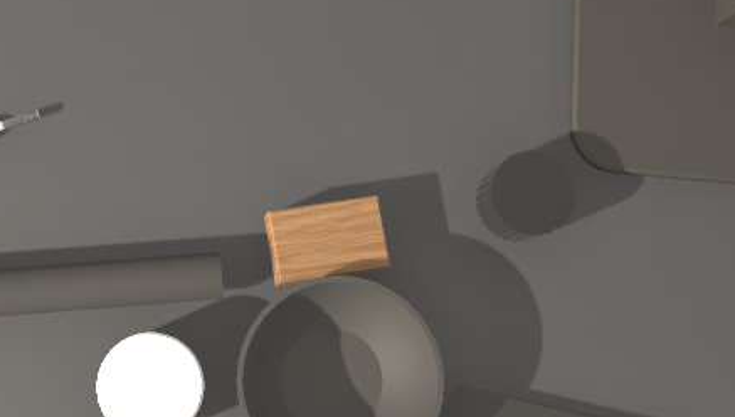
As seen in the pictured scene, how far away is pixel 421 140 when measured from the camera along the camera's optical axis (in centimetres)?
63.9

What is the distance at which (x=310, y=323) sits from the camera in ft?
1.983

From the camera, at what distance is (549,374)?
2.073 feet

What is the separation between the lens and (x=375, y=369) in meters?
0.611

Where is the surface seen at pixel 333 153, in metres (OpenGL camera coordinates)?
(-0.019, 0.031, -0.629)

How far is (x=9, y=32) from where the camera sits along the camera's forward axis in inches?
23.86

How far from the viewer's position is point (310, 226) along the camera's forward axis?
1.958 ft

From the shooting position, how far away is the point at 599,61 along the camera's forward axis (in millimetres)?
655

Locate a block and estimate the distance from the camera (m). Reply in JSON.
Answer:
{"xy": [327, 239], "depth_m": 0.597}

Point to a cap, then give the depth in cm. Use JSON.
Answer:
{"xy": [525, 197], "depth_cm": 61.4}

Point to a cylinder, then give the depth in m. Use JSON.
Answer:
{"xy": [150, 385], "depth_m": 0.561}

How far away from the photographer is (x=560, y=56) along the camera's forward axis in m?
0.662

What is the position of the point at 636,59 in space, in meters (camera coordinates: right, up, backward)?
(0.152, 0.085, -0.659)
